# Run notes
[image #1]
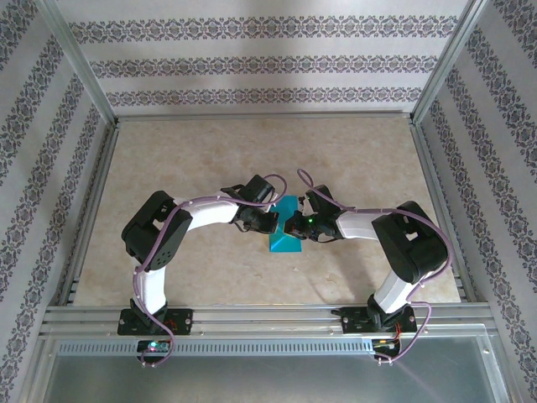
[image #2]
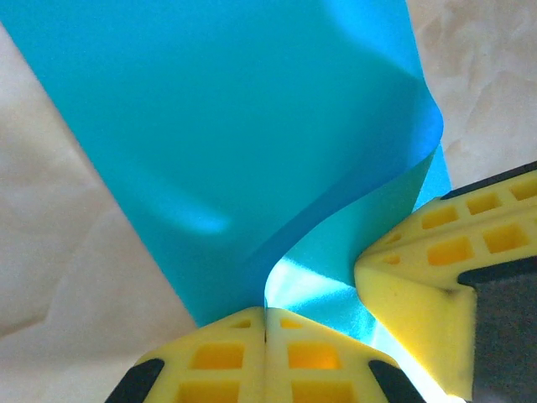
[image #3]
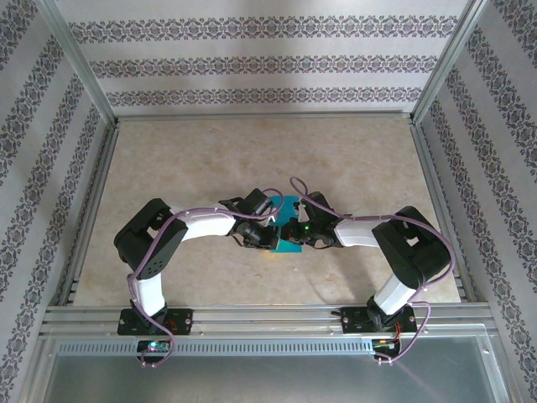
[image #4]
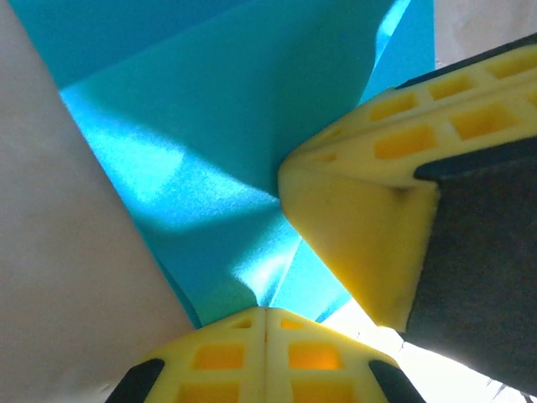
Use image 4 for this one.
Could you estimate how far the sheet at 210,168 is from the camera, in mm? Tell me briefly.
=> Looks like 71mm.
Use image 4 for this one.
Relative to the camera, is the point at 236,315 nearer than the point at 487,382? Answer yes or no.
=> yes
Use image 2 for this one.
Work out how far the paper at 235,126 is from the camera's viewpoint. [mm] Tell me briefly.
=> Somewhere near 82mm.
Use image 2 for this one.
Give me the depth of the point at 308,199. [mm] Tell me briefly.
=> Maybe 95mm.
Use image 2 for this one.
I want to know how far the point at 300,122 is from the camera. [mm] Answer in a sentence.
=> I'd estimate 89mm.
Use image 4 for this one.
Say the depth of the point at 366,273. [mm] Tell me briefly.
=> About 61mm from the camera.
